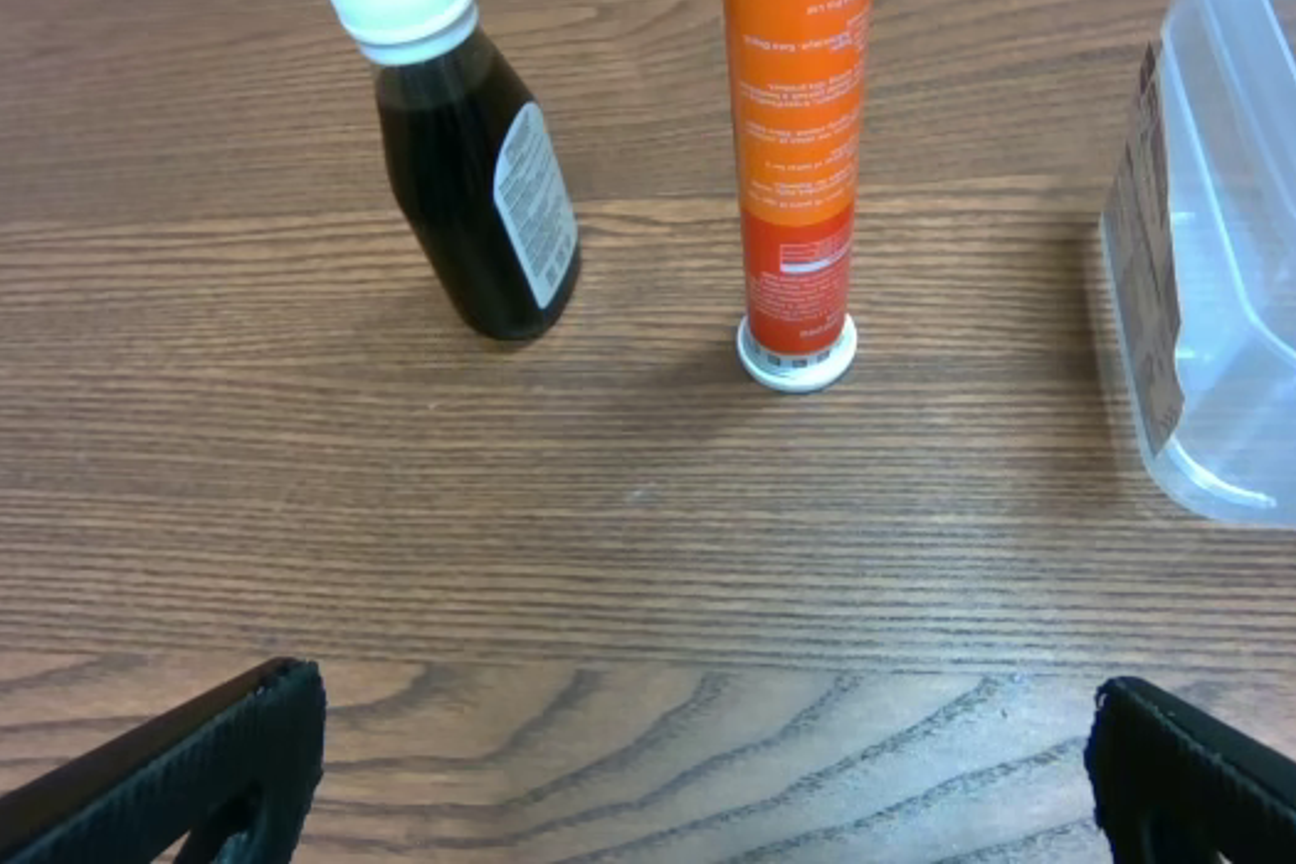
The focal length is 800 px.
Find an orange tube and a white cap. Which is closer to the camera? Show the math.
Orange tube: pixel (796, 16), depth ≈ 13.7 cm
White cap: pixel (796, 373), depth ≈ 22.4 cm
Compare the depths: 13.7 < 22.4
Closer: orange tube
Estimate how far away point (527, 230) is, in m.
0.219
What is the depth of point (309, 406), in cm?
24.4
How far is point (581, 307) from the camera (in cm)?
25.5
